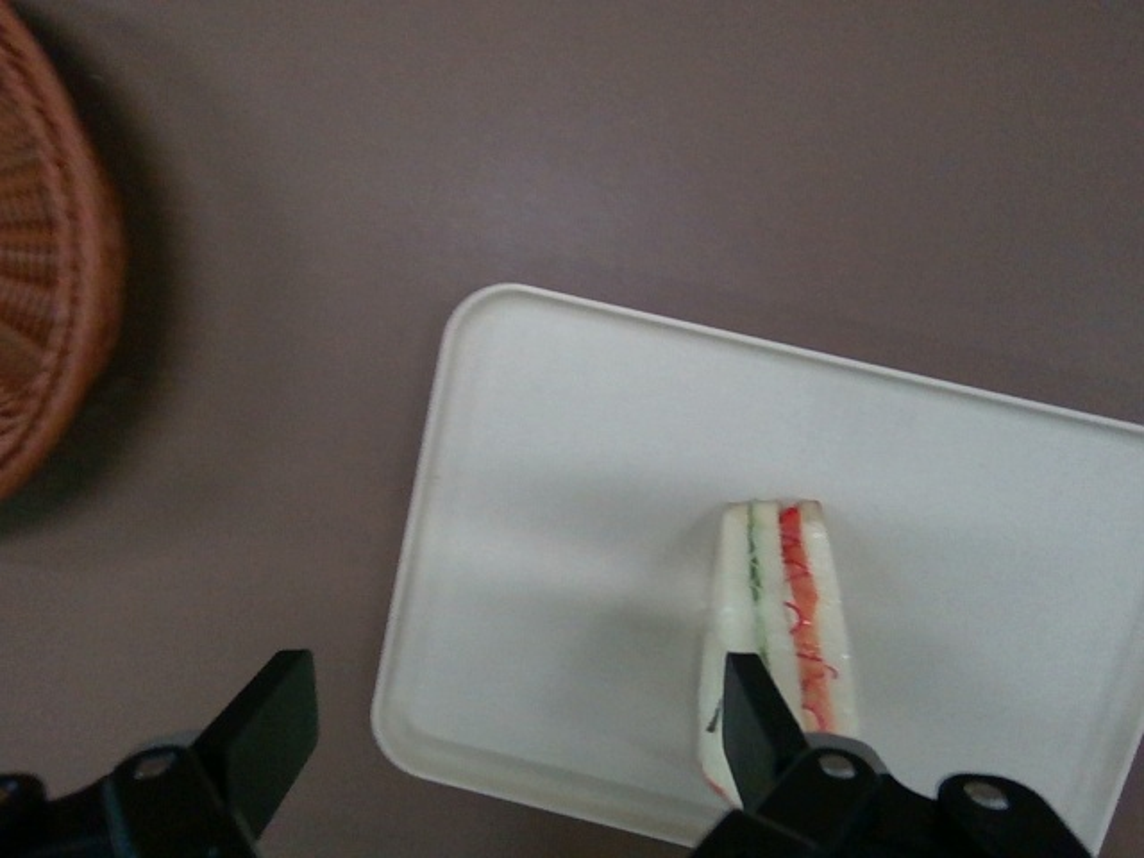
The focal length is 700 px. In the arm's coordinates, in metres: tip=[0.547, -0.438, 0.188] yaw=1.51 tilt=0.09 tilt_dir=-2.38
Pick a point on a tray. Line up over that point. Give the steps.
Tray: pixel (594, 429)
Spot straight below the gripper: (576, 502)
Offset right in the picture ≈ 0.010 m
Offset up in the picture ≈ 0.038 m
Picture right, in the arm's axes = (cos(yaw), sin(yaw)) = (cos(1.51), sin(1.51)) = (0.061, 0.998)
Picture up, in the arm's axes = (-sin(yaw), cos(yaw)) = (-0.998, 0.061)
Move = offset right * picture right + offset up * picture up = 0.010 * (0.061, 0.998) + 0.038 * (-0.998, 0.061) = (-0.037, 0.012) m
Target = tip + move = (0.547, -0.438) + (-0.037, 0.012) = (0.510, -0.426) m
Length of the move = sqrt((-0.037)^2 + 0.012^2) = 0.039 m
Lined up before the move (within 0.02 m)? 0.039 >= 0.02, so no
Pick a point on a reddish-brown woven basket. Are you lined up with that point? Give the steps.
Reddish-brown woven basket: pixel (61, 236)
Spot straight below the gripper: (576, 502)
Offset right in the picture ≈ -0.216 m
Offset up in the picture ≈ 0.126 m
Picture right, in the arm's axes = (cos(yaw), sin(yaw)) = (cos(1.51), sin(1.51)) = (0.061, 0.998)
Picture up, in the arm's axes = (-sin(yaw), cos(yaw)) = (-0.998, 0.061)
Move = offset right * picture right + offset up * picture up = -0.216 * (0.061, 0.998) + 0.126 * (-0.998, 0.061) = (-0.139, -0.208) m
Target = tip + move = (0.547, -0.438) + (-0.139, -0.208) = (0.408, -0.646) m
Length of the move = sqrt((-0.139)^2 + (-0.208)^2) = 0.250 m
Lined up (within 0.02 m)? 0.250 >= 0.02, so no
